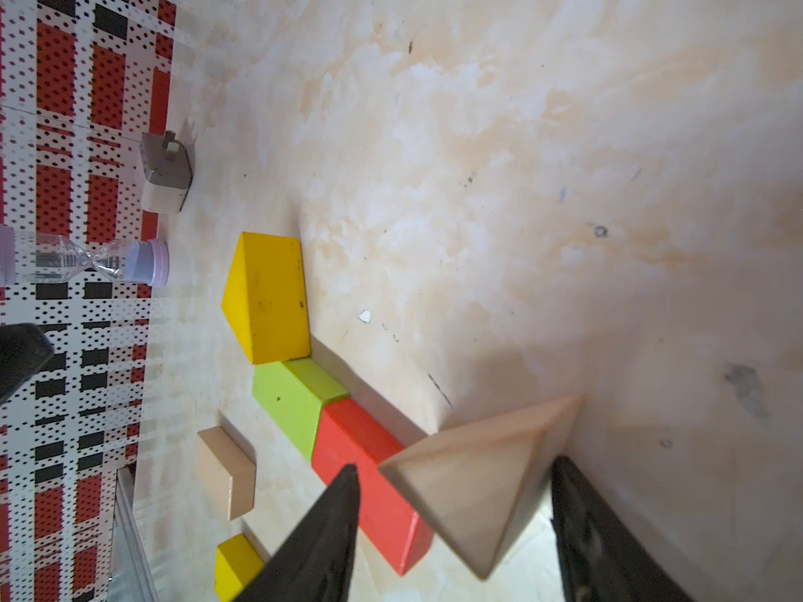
the yellow wedge less than 30 cm from the end effector fingertips
1: No
2: Yes
2

How far do the fingertips need to slide left or right to match up with the red brick at [360, 442]?
1: left 3.4 cm
2: right 3.4 cm
1

How much approach distance remains between the fingertips and the red brick at [360, 442]?
1: 1.3 cm
2: 2.9 cm
2

How far should I advance the hand so its fingertips are level with the lime brick at [292, 401]?
1: 8.4 cm
2: 5.6 cm
2

Side of the lime brick at [292, 401] with respect to the end effector: left or right?
1: right
2: left
2

